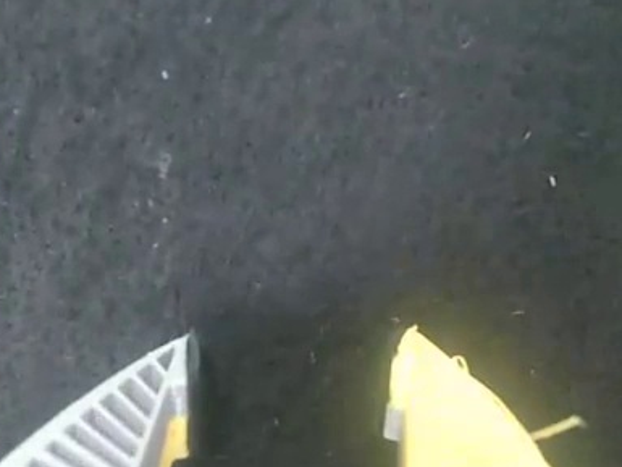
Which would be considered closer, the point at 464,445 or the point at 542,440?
the point at 464,445

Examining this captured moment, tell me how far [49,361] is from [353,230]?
54 millimetres

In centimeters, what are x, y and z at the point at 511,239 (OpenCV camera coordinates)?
(3.4, 0.1, 12.7)

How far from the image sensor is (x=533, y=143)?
126 mm

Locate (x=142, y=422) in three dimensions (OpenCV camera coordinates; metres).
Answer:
(-0.023, 0.026, 0.098)

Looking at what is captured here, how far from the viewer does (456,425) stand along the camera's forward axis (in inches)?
3.89

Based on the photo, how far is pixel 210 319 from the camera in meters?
0.121

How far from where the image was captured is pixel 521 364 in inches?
5.13

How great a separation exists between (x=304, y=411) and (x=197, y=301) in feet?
0.087

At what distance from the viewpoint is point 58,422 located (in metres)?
0.095

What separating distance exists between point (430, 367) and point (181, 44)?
0.203 ft

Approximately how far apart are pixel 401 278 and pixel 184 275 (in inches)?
1.43

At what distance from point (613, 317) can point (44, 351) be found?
9.7 centimetres

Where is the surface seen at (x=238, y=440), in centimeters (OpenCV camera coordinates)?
(-1.2, 3.5, 12.4)

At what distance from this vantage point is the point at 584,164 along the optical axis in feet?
0.418

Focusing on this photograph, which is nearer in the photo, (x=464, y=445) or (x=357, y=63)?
(x=464, y=445)

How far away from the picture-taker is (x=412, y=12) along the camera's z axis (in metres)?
0.120

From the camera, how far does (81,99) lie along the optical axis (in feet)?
0.371

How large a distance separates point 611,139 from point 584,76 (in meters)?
0.012

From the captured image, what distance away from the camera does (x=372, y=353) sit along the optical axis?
0.126 m

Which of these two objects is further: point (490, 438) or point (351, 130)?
point (351, 130)
